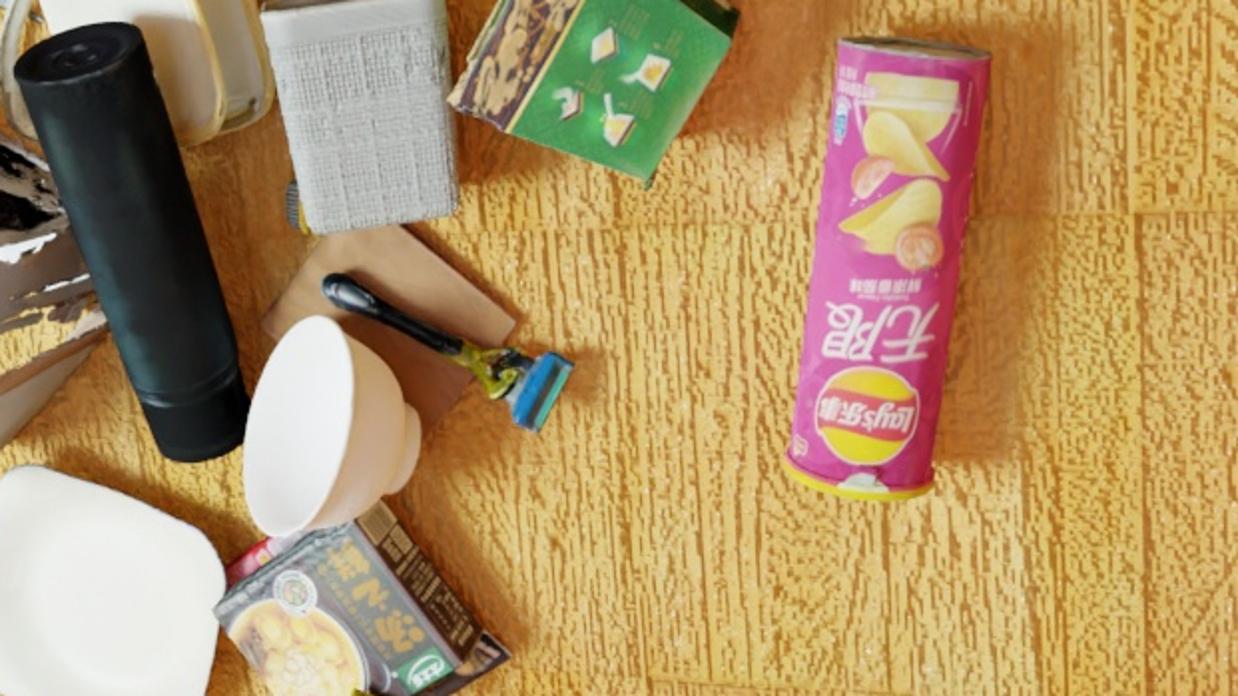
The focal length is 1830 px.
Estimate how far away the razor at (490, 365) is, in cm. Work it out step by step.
Edges: (323, 277), (557, 399)
True span across the line of sight ≈ 14.0 cm
Span in pixels = √((557 − 323)² + (399 − 277)²) = 264 px
Distance from the camera = focal length × true span ÷ span in pixels = 1830 × 14.0 ÷ 264 = 97.0 cm
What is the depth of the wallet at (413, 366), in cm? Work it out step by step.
Edges: (302, 263), (472, 379)
True span across the line of sight ≈ 11.3 cm
Span in pixels = √((472 − 302)² + (379 − 263)²) = 206 px
Distance from the camera = focal length × true span ÷ span in pixels = 1830 × 11.3 ÷ 206 = 100.4 cm
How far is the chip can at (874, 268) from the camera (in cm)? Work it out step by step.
Edges: (915, 42), (851, 496)
True span across the line of sight ≈ 21.6 cm
Span in pixels = √((915 − 851)² + (496 − 42)²) = 458 px
Distance from the camera = focal length × true span ÷ span in pixels = 1830 × 21.6 ÷ 458 = 86.3 cm
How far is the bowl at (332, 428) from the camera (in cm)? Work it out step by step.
Edges: (321, 316), (321, 529)
True span across the line of sight ≈ 11.3 cm
Span in pixels = 529 − 316 = 213 px
Distance from the camera = focal length × true span ÷ span in pixels = 1830 × 11.3 ÷ 213 = 97.1 cm
